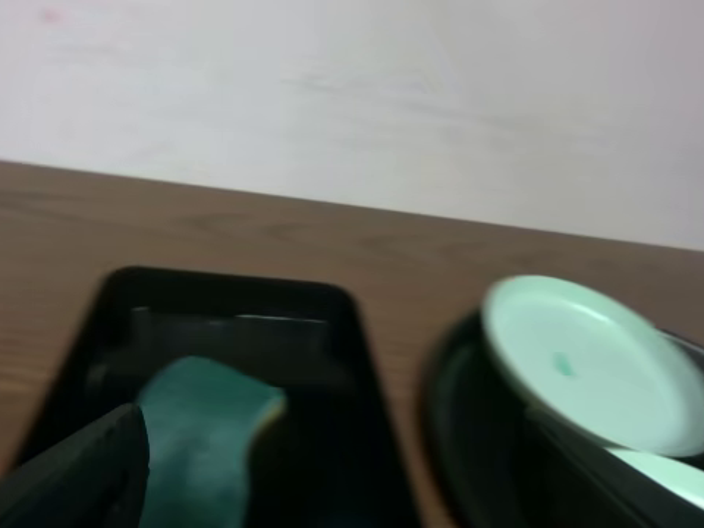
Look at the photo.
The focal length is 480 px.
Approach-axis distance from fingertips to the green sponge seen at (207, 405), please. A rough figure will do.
13 cm
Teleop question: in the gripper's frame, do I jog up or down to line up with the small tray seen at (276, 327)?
down
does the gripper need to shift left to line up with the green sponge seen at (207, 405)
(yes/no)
yes
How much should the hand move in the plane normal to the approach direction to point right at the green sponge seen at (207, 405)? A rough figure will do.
left 7 cm, down 11 cm
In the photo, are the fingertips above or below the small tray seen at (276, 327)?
below
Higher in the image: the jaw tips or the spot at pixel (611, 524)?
the jaw tips
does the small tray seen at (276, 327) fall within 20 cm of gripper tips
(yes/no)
no
